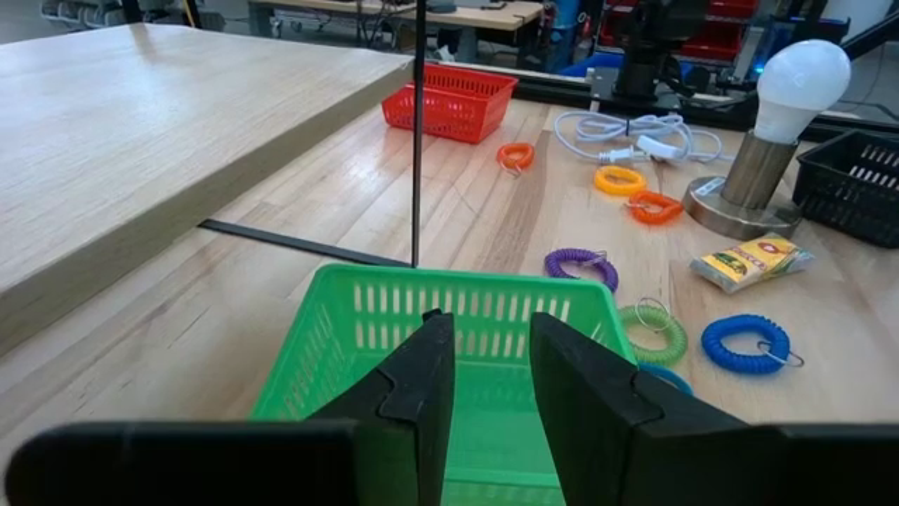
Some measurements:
From fingertips to the green basket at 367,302, what's the distance? Answer in a sentence.
I'd put it at 151 mm.

Find: distance between gripper tips and the blue coil at 750,364. Tell me briefly.
approx 237 mm

Give me the fingertip distance to the yellow printed packet. Tell me briefly.
Roughly 320 mm.

